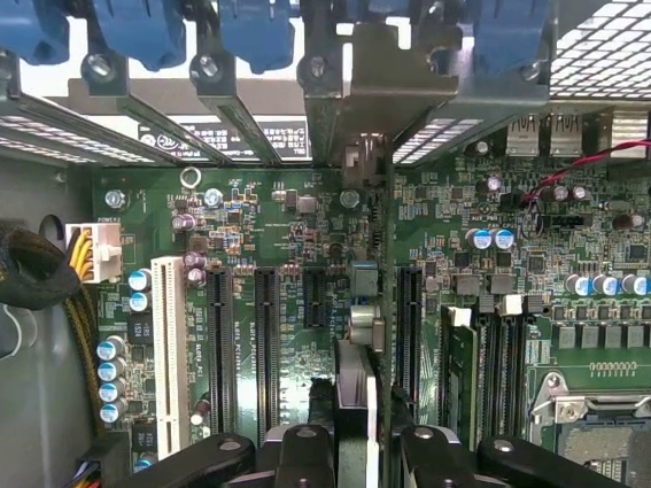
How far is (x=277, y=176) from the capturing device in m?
0.20

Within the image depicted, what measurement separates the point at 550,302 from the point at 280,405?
12.9cm

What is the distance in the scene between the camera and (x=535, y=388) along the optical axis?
200 millimetres

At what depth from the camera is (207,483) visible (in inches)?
3.45

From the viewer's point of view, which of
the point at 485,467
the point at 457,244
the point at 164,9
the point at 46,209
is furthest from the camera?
the point at 457,244

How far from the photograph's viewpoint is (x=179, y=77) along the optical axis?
0.09 meters

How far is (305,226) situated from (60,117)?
107mm

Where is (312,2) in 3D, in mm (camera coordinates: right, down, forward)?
(-2, -43, 82)

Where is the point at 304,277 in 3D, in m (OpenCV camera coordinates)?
(-0.009, 0.014, 0.196)

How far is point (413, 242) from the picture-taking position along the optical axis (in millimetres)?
197

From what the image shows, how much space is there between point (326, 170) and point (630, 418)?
0.587 feet

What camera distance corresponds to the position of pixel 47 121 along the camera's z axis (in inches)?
4.25

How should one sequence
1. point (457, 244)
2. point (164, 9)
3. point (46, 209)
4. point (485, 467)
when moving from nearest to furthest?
1. point (164, 9)
2. point (485, 467)
3. point (46, 209)
4. point (457, 244)

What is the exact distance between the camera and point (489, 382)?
0.652ft

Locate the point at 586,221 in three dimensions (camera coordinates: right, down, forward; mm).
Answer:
(115, -10, 196)

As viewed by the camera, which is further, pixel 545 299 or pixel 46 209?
pixel 545 299

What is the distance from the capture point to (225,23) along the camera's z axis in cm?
7.5

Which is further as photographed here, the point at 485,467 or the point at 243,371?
the point at 243,371

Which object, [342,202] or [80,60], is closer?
[80,60]

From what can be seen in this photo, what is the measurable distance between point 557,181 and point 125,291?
193 millimetres

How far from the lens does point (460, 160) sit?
0.20 m

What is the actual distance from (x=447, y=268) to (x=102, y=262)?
0.14 meters

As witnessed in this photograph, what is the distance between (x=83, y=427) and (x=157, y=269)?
79mm
